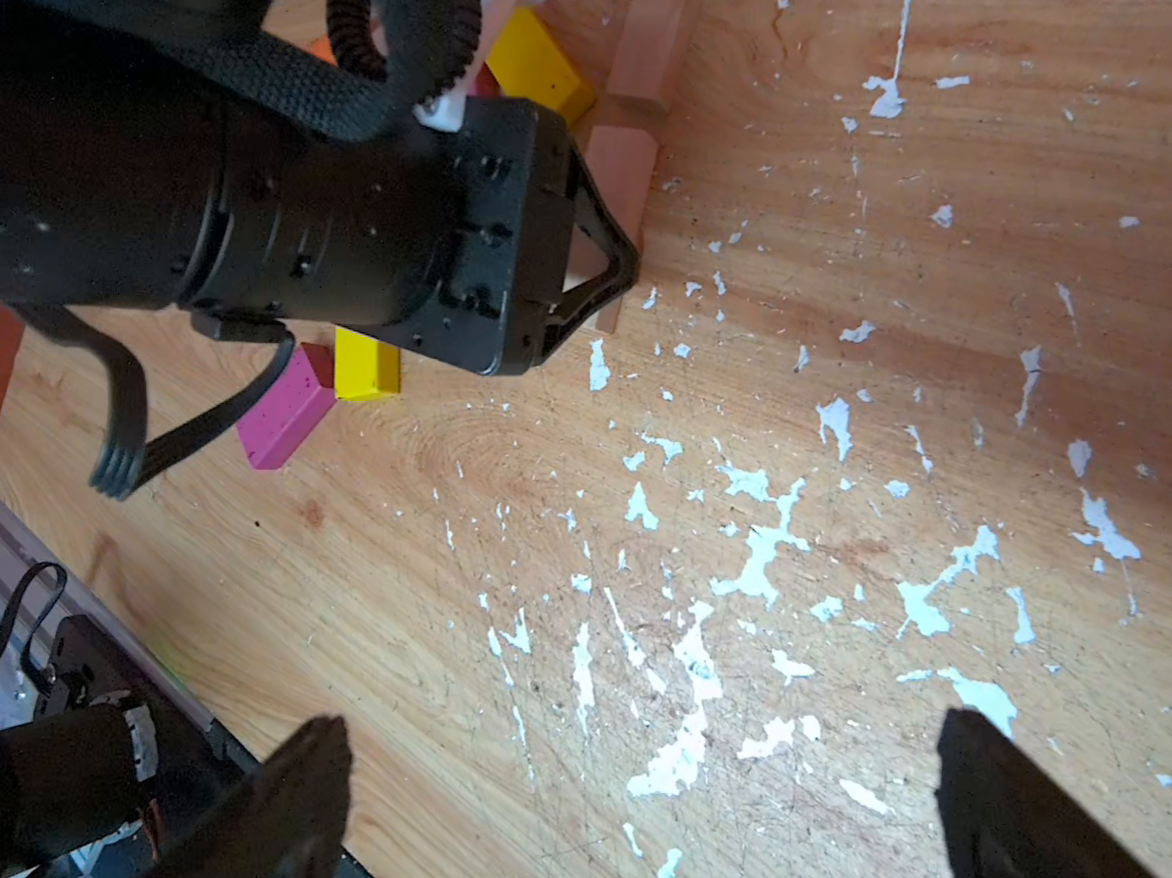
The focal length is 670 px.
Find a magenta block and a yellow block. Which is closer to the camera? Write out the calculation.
Magenta block: at (296, 401), depth: about 33.4 cm
Yellow block: at (562, 85), depth: about 28.3 cm
Comparison: 28.3 < 33.4
Closer: yellow block
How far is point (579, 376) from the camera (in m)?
0.279
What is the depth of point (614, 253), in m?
0.240
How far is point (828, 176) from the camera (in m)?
0.243
